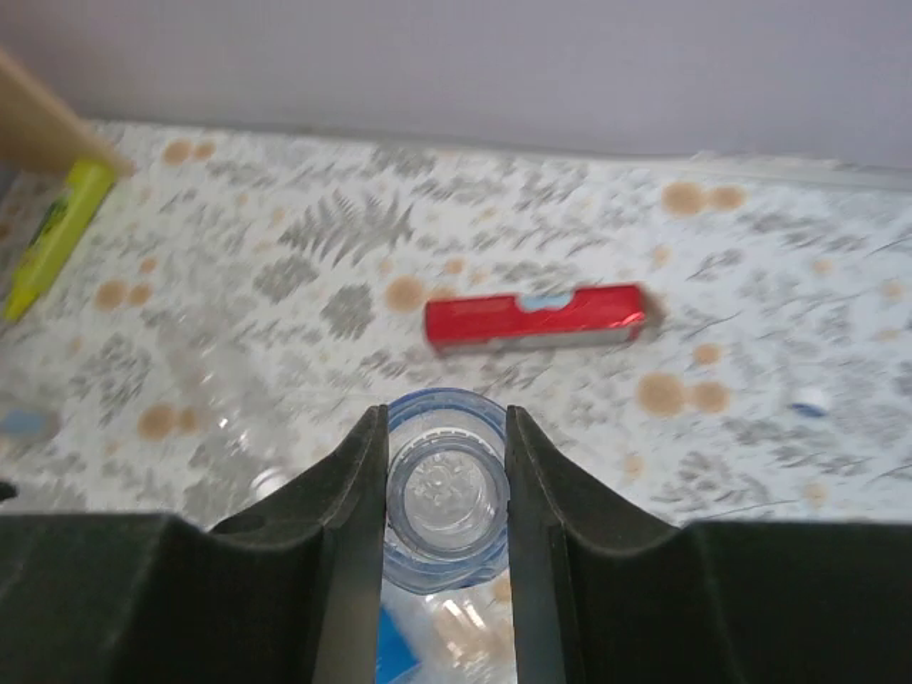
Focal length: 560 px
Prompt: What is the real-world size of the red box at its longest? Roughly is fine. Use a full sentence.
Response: The object referred to as the red box is roughly 0.22 meters long.

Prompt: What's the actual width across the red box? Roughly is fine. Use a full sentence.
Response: The real width of the red box is roughly 0.04 meters.

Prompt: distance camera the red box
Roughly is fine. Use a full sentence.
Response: The distance from the camera to the red box comes out to 0.47 meters.

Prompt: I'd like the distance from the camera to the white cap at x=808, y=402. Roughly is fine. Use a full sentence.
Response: The camera sees the white cap at x=808, y=402 at a depth of 0.46 meters.

